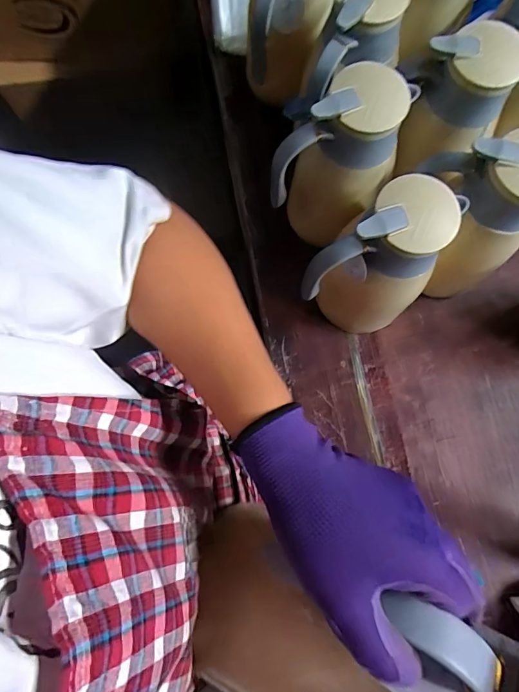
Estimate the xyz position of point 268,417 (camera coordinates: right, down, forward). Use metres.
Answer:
(0.005, 0.040, 0.240)

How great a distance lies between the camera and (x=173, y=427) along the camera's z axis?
0.965ft

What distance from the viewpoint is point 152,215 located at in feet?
0.882

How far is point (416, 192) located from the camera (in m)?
0.428

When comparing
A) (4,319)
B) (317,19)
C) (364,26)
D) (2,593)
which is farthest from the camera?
(317,19)

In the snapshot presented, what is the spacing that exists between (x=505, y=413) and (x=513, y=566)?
21.6 cm

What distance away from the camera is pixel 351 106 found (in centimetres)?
44.7

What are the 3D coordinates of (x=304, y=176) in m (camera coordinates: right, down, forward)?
(0.057, -0.216, 0.541)

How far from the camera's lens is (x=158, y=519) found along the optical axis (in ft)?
0.782

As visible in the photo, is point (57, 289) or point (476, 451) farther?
point (476, 451)

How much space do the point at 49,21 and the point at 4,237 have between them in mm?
1570

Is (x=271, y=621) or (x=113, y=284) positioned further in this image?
(x=271, y=621)

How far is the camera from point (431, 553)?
8.59 inches

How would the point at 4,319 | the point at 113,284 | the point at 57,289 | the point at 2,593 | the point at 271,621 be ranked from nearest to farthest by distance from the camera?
the point at 2,593 → the point at 4,319 → the point at 57,289 → the point at 113,284 → the point at 271,621

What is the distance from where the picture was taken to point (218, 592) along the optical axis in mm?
327

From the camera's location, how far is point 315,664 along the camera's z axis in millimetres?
289

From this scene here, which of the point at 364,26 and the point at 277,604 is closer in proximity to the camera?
the point at 277,604

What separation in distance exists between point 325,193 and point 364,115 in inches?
4.69

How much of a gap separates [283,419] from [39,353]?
5.19 inches

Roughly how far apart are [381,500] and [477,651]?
0.300ft

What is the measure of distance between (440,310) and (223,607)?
0.532m

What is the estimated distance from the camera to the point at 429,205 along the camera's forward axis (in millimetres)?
425

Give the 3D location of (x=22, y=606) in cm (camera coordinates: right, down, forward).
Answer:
(-9.8, 10.7, 17.5)
